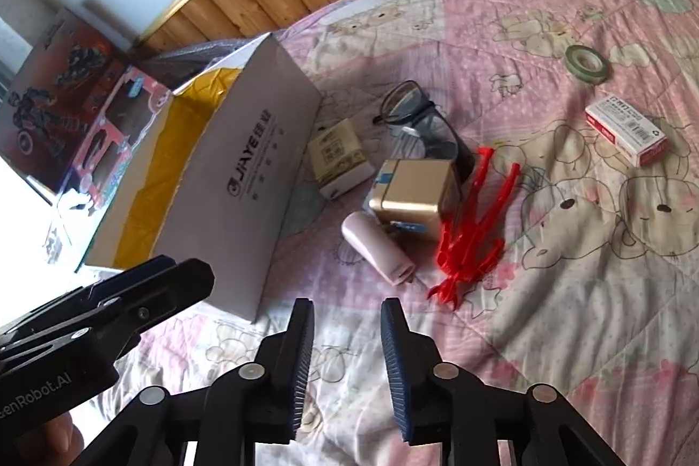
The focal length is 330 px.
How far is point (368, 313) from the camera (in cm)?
24.5
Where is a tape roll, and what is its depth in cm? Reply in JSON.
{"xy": [583, 62], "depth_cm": 23.0}
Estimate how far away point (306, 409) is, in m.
0.227
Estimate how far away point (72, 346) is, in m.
0.067
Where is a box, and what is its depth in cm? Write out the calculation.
Pixel: (410, 197)
Opposite edges: (376, 177), (457, 206)
Apparent span = sqrt((457 - 376)^2 + (206 - 177)^2) = 86 px
Real span: about 6.2 cm
Depth = focal length * real span / apparent span = 330 * 6.2 / 86 = 23.8 cm
